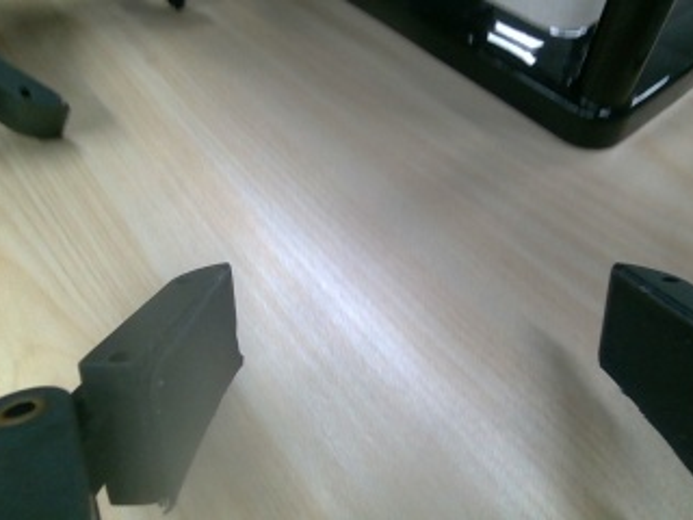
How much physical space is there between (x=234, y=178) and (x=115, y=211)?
38mm

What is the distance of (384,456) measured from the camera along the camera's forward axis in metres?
0.10

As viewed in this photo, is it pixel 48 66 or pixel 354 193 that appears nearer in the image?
pixel 354 193

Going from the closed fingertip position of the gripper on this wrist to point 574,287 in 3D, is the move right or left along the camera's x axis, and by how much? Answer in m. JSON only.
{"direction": "right", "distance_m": 0.045}

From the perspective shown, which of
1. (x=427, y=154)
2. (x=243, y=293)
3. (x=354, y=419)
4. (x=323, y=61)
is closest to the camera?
(x=354, y=419)

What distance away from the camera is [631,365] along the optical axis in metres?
0.08

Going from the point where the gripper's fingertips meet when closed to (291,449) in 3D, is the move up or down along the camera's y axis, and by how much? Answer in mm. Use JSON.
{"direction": "down", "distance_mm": 36}

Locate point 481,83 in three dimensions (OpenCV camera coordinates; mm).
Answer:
(49, -64, 167)

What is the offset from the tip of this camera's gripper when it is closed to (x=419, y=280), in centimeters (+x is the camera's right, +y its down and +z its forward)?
(0.4, -0.1, 1.5)

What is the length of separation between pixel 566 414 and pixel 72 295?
13.2 centimetres

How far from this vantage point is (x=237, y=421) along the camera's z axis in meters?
0.11

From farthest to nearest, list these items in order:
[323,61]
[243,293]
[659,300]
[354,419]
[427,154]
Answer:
[323,61] → [427,154] → [243,293] → [354,419] → [659,300]

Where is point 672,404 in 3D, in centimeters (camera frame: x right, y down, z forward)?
(5.1, 2.3, 7.0)

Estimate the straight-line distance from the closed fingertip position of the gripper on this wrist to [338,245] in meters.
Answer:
0.03

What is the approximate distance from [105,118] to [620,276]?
177 millimetres

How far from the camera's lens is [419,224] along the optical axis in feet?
0.45

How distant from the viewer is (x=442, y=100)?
0.17 metres

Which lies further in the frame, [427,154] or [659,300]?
[427,154]

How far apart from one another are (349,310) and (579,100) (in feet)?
0.32

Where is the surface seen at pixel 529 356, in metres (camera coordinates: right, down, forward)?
(0.045, 0.024, 0.112)

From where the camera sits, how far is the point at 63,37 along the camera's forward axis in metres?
0.21

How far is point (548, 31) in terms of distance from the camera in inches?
6.45

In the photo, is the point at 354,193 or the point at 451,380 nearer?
the point at 451,380

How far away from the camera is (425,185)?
145 mm

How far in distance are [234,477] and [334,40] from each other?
16.5 centimetres

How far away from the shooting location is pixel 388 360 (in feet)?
0.38

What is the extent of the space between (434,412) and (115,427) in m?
0.07
